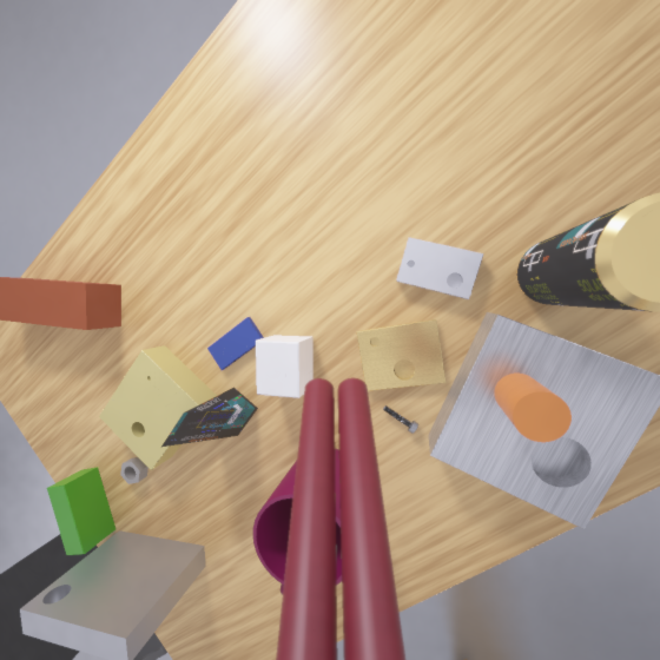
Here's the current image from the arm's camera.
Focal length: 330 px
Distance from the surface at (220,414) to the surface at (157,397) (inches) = 3.2
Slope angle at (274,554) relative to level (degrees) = 90
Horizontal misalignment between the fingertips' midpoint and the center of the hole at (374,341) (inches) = 0.6
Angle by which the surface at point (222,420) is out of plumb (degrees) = 23
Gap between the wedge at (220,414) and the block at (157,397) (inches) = 0.4
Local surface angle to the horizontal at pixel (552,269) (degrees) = 90
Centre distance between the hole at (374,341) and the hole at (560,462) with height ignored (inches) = 6.5
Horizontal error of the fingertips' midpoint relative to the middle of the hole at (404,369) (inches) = 1.5
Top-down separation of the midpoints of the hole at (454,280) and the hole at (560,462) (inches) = 6.2
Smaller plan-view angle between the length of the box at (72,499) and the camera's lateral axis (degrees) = 75
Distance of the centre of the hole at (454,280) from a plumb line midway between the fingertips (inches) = 2.8
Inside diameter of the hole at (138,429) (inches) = 0.7
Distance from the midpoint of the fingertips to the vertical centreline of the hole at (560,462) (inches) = 6.3
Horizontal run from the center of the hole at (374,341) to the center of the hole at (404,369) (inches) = 1.5
